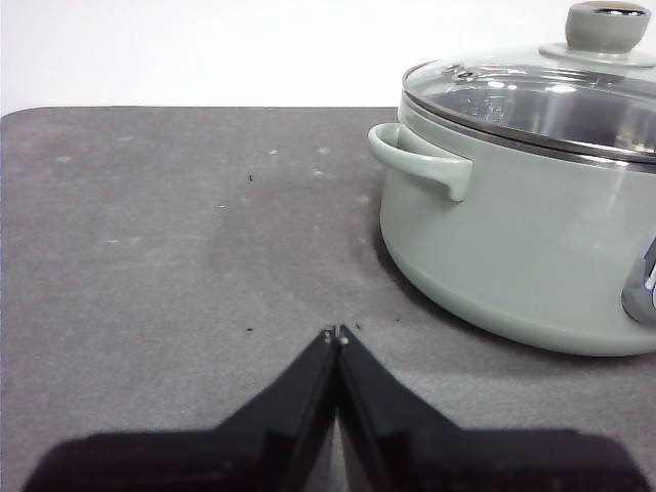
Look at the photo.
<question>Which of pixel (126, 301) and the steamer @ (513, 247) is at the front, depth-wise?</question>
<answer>The steamer @ (513, 247).</answer>
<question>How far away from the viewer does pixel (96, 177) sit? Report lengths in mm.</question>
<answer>486 mm.</answer>
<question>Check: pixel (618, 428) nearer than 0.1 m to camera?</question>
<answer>No.</answer>
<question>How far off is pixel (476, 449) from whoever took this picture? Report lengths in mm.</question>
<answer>54 mm.</answer>
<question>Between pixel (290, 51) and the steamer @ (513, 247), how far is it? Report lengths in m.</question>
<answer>0.577 m.</answer>
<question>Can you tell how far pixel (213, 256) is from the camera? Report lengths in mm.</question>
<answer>373 mm.</answer>
